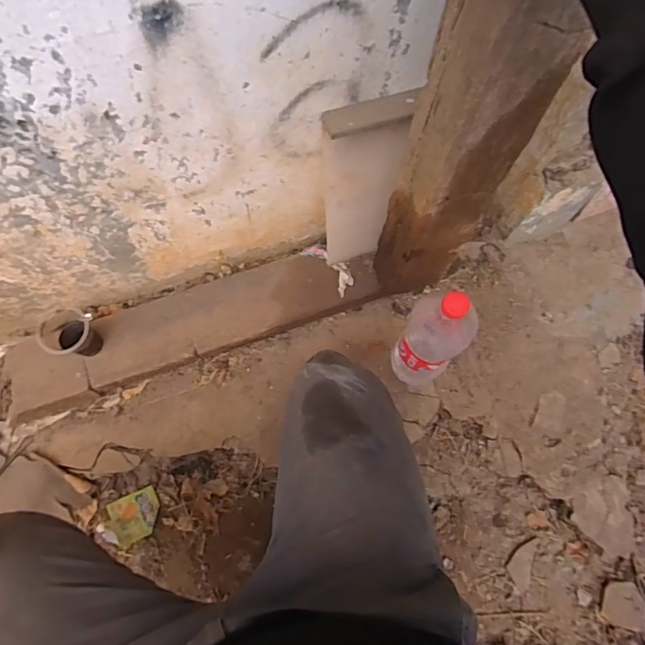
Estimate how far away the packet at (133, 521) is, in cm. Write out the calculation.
Edges: (109, 528), (159, 502)
Physical size ≈ 9.4 cm
Size in the image = √((159 − 109)² + (528 − 502)²) = 56 px
Focal length ≈ 470 px
Depth = focal length × physical size / size in the image = 470 × 9.4 / 56 = 78.9 cm
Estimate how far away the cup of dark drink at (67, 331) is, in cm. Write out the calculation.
Edges: (36, 338), (102, 338)
Physical size ≈ 10.1 cm
Size in the image = 102 − 36 = 66 px
Depth = focal length × physical size / size in the image = 470 × 10.1 / 66 = 71.9 cm
